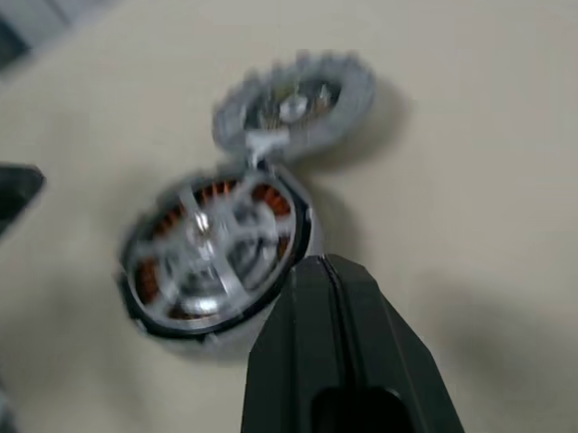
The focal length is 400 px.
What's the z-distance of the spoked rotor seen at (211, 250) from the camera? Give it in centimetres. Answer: 17.7
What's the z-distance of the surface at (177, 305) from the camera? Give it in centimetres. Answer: 16.6
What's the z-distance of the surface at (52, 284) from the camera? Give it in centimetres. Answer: 23.1
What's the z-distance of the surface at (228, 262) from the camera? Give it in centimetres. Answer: 17.1
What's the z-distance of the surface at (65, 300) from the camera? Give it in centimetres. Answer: 22.0
